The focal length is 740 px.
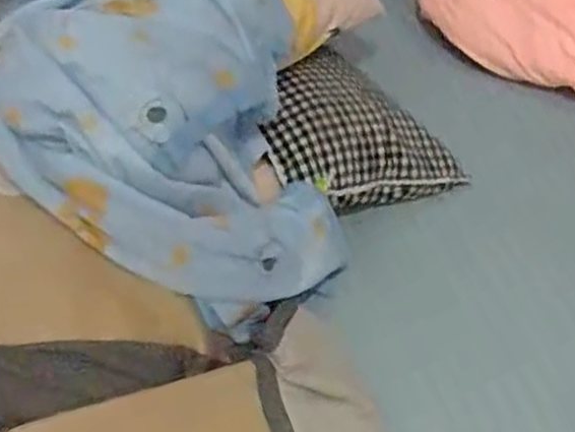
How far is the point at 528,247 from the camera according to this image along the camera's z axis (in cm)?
157.4

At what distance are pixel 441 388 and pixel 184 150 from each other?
0.889 metres

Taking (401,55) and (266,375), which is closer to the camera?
(266,375)

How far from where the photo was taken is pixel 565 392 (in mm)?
1431

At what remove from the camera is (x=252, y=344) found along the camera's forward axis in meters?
1.067

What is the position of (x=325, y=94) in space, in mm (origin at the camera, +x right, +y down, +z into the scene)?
(65, -208, 1259)

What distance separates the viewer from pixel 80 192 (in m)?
0.950

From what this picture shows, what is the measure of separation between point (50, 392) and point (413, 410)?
0.836m

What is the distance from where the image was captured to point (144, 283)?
1.011 meters

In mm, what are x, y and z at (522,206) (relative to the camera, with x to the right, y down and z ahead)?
(510, -20, 1605)

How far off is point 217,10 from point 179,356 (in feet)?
1.575

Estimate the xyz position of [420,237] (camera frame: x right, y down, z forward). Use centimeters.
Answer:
(30.7, 4.9, 170.9)

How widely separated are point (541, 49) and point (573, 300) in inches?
19.83

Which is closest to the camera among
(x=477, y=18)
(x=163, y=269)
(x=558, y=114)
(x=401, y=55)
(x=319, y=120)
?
(x=163, y=269)

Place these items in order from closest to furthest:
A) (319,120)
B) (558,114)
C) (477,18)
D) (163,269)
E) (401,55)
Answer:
(163,269), (319,120), (477,18), (558,114), (401,55)

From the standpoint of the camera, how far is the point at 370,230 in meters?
1.690

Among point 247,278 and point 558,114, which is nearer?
point 247,278

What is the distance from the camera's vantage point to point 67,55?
960 millimetres

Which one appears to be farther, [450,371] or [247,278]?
[450,371]

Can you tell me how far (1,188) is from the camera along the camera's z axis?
101.3 cm

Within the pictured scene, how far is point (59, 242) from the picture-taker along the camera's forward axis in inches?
38.11

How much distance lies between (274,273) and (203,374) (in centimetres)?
17.6

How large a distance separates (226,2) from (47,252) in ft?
1.392
